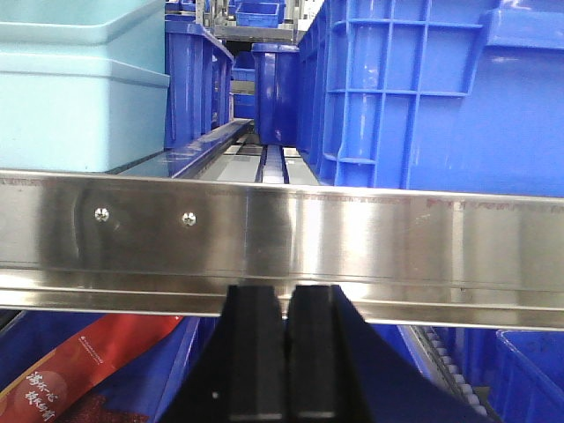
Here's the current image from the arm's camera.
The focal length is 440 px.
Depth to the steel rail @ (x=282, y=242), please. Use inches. It's 11.5 in away.
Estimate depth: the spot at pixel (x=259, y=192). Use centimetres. Roughly 27.9 cm from the viewpoint.
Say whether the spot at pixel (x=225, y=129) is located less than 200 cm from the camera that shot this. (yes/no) Yes.
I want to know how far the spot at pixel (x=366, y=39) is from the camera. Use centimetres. It's about 31.1 cm away.
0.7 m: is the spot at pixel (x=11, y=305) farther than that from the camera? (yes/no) No.
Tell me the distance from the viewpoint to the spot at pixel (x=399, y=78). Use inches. Depth: 12.4 in.
